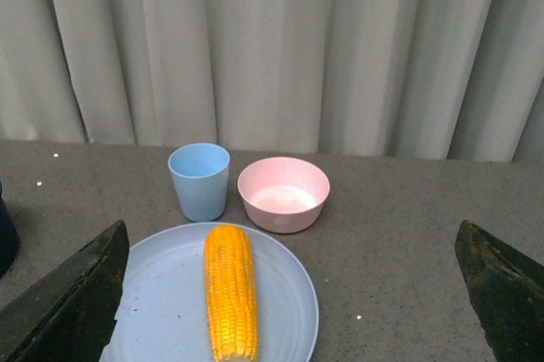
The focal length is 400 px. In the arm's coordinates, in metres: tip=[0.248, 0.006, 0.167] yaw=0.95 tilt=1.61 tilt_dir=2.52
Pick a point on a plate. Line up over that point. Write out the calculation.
Plate: pixel (161, 336)
Where the gripper would land: below the image
Offset right in the image ≈ -0.104 m
Offset up in the image ≈ 0.174 m
Image right, in the arm's axes = (cos(yaw), sin(yaw)) = (cos(0.95), sin(0.95)) = (0.582, 0.813)
Image up, in the arm's axes = (-sin(yaw), cos(yaw)) = (-0.813, 0.582)
Move = offset right × image right + offset up × image up = -0.104 × (0.582, 0.813) + 0.174 × (-0.813, 0.582) = (-0.202, 0.017) m
New position = tip + move = (0.248, 0.006) + (-0.202, 0.017) = (0.046, 0.023) m
Distance to move = √((-0.202)² + 0.017²) = 0.203 m
Lined up before the move (within 0.02 m)? 0.203 ≥ 0.02, so no
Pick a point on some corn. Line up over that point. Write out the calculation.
Corn: pixel (229, 277)
Where the gripper would land: below the image
Offset right in the image ≈ -0.037 m
Offset up in the image ≈ 0.205 m
Image right, in the arm's axes = (cos(yaw), sin(yaw)) = (cos(0.95), sin(0.95)) = (0.582, 0.813)
Image up, in the arm's axes = (-sin(yaw), cos(yaw)) = (-0.813, 0.582)
Move = offset right × image right + offset up × image up = -0.037 × (0.582, 0.813) + 0.205 × (-0.813, 0.582) = (-0.188, 0.089) m
New position = tip + move = (0.248, 0.006) + (-0.188, 0.089) = (0.060, 0.095) m
Distance to move = √((-0.188)² + 0.089²) = 0.208 m
Lined up before the move (within 0.02 m)? 0.208 ≥ 0.02, so no
